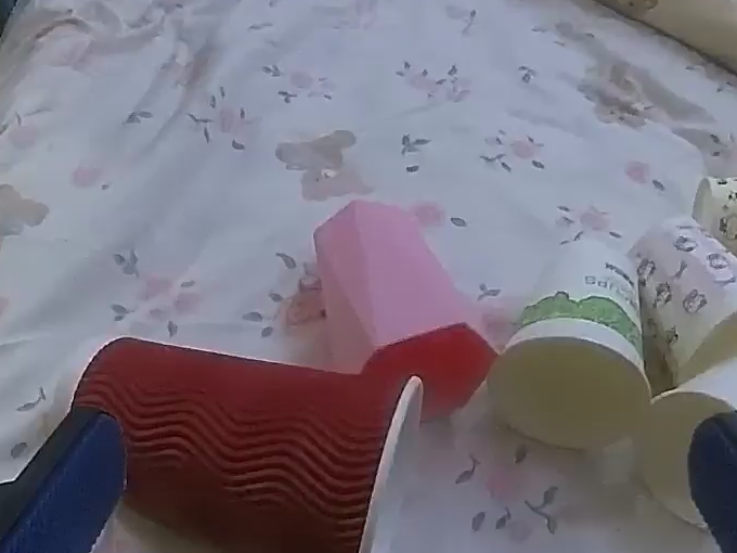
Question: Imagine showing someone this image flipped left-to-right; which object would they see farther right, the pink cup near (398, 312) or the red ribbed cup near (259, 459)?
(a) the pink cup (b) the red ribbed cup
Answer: (b)

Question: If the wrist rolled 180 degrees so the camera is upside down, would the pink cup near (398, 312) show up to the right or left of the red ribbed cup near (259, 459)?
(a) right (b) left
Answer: (b)

